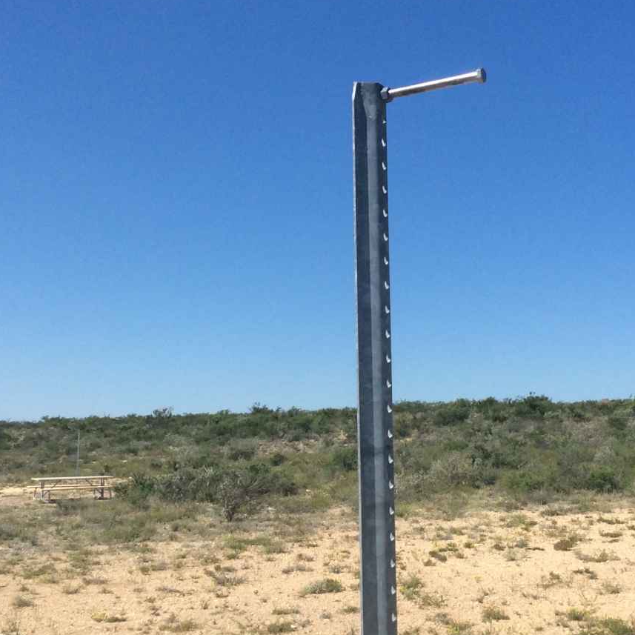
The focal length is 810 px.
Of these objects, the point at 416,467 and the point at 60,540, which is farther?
the point at 416,467

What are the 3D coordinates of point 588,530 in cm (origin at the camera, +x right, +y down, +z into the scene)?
(514, 404, 1523)

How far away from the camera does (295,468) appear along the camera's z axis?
1039 inches

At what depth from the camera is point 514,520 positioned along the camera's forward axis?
53.6ft

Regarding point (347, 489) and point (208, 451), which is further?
point (208, 451)

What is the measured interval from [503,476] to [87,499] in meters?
10.9

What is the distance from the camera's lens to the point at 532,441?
94.6ft

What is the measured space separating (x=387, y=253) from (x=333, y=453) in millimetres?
26160

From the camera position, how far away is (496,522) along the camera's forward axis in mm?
16638

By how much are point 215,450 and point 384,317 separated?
30.8 metres

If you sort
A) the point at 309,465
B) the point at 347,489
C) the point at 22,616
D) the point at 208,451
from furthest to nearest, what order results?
1. the point at 208,451
2. the point at 309,465
3. the point at 347,489
4. the point at 22,616

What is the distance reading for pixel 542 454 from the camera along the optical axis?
25154 millimetres

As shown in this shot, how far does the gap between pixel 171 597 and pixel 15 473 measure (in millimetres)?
22492

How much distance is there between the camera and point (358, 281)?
7.75 feet

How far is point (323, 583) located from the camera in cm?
1172

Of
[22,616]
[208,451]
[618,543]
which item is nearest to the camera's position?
[22,616]

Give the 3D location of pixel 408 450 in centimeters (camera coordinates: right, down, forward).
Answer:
(308, 449, 2736)

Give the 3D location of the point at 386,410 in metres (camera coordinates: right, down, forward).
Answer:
(0.20, 0.27, 2.32)

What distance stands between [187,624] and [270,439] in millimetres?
26070

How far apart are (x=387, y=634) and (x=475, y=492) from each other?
19.1 m

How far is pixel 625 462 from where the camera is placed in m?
22.8

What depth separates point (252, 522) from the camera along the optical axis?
57.7 feet

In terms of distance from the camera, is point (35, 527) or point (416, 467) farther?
point (416, 467)
